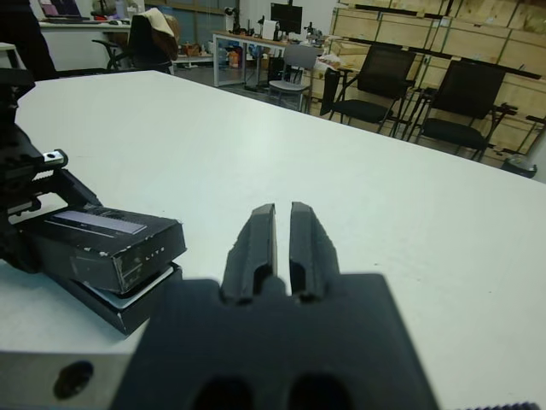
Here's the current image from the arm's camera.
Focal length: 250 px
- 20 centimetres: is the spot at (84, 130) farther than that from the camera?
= Yes
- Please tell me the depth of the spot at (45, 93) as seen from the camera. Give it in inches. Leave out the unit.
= 20.5
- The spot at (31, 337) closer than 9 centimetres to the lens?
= No
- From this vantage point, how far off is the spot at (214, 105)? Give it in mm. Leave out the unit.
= 585
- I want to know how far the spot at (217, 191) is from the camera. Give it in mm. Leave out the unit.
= 308
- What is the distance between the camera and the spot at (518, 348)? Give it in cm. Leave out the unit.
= 19.0
